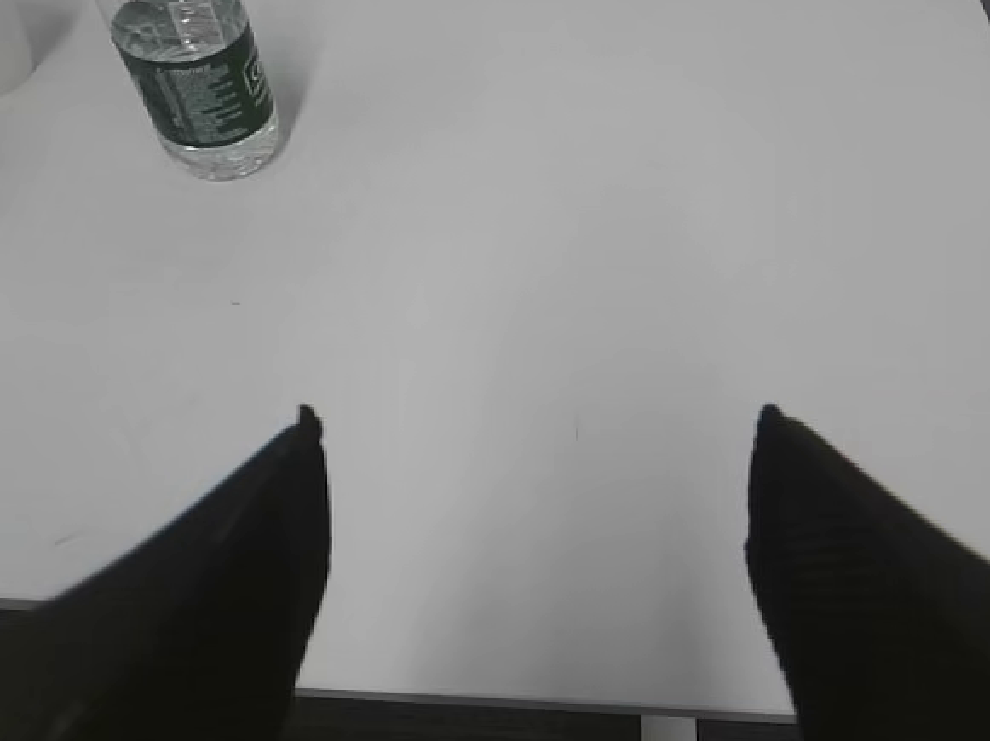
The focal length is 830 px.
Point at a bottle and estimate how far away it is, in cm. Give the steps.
Location: (189, 57)
Edges: (126, 66), (248, 19)
Apparent size = √((248 - 126)² + (66 - 19)²) = 131 px
Physical size ≈ 6.0 cm
Distance from the camera = focal length × physical size / apparent size = 830 × 6.0 / 131 = 38.0 cm
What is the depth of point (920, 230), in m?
0.451
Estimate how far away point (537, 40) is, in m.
0.522
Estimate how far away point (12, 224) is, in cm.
42.3
